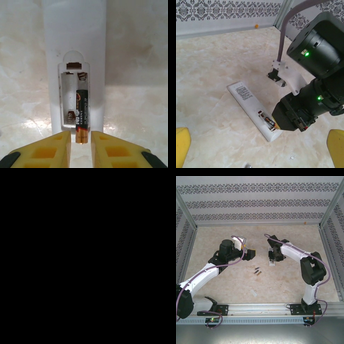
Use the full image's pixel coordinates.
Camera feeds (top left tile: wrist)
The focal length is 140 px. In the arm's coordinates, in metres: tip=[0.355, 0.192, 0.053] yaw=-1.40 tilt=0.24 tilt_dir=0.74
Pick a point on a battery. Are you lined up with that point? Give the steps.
Battery: pixel (82, 105)
Where the gripper would land: (84, 121)
Gap right in the image ≈ -0.003 m
Gap up in the image ≈ 0.014 m
Image right, in the arm's axes = (cos(yaw), sin(yaw)) = (cos(-1.40), sin(-1.40)) = (0.170, -0.985)
Image up, in the arm's axes = (-sin(yaw), cos(yaw)) = (0.985, 0.170)
Move = gap right × image right + gap up × image up = -0.003 × (0.170, -0.985) + 0.014 × (0.985, 0.170) = (0.013, 0.005) m
Target = tip + move = (0.355, 0.192) + (0.013, 0.005) = (0.368, 0.197) m
Length of the move = √(0.013² + 0.005²) = 0.014 m
Lined up (within 0.02 m)? 0.014 < 0.02, so yes
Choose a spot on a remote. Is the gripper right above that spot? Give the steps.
Remote: pixel (73, 35)
Where the gripper would land: (84, 121)
Gap right in the image ≈ -0.008 m
Gap up in the image ≈ 0.068 m
Image right, in the arm's axes = (cos(yaw), sin(yaw)) = (cos(-1.40), sin(-1.40)) = (0.170, -0.985)
Image up, in the arm's axes = (-sin(yaw), cos(yaw)) = (0.985, 0.170)
Move = gap right × image right + gap up × image up = -0.008 × (0.170, -0.985) + 0.068 × (0.985, 0.170) = (0.066, 0.019) m
Target = tip + move = (0.355, 0.192) + (0.066, 0.019) = (0.421, 0.211) m
Length of the move = √(0.066² + 0.019²) = 0.069 m
Lined up (within 0.02 m)? 0.069 ≥ 0.02, so no
